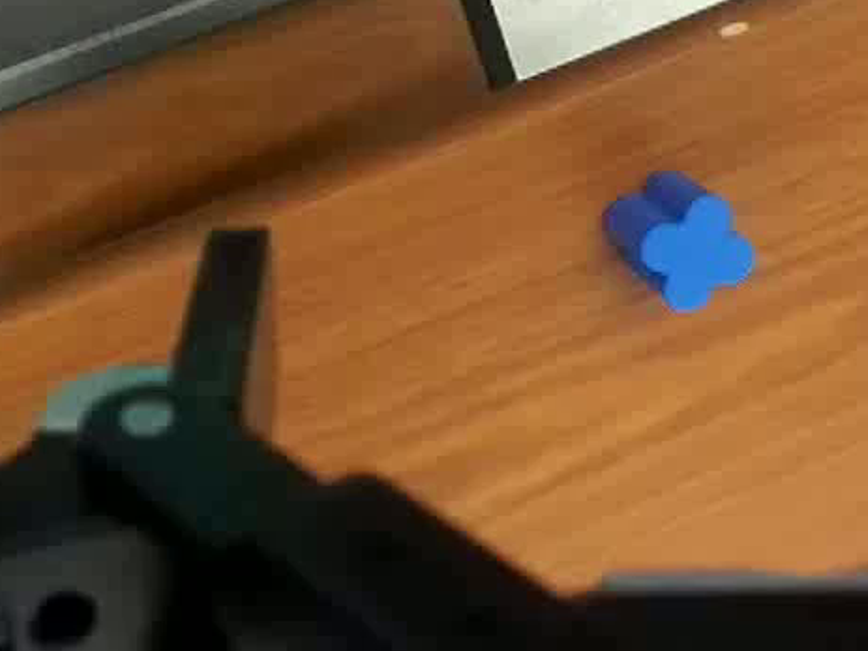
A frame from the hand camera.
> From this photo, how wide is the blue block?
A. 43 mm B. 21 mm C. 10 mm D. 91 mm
A
